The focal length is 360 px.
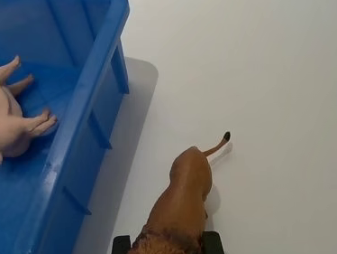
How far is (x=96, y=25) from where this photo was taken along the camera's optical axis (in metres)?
0.23

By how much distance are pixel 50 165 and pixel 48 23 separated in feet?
0.40

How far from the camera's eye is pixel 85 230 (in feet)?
0.70

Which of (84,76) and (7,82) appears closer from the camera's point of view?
(84,76)

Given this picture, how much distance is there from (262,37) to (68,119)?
0.18 meters

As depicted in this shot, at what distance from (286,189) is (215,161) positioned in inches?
1.87

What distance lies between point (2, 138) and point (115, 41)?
93mm

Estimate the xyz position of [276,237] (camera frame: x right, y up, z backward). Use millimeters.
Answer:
(64, -66, -208)

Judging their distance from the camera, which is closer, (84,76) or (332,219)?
(84,76)

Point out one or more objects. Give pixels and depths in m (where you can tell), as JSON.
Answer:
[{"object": "reddish-brown lion-like doll", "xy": [176, 212], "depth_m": 0.171}, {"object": "blue box", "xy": [87, 121]}, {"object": "pale pink pig doll", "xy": [1, 109], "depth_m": 0.224}]

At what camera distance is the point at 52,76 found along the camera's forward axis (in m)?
0.27

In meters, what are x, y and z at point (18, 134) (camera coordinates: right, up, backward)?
(-0.094, -0.005, -0.219)

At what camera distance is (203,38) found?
29.3 cm

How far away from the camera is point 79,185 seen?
201 mm

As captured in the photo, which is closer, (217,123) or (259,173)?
(259,173)

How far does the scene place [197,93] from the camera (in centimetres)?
26.5

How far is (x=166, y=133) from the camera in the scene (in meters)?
0.25

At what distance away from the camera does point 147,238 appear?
0.16m
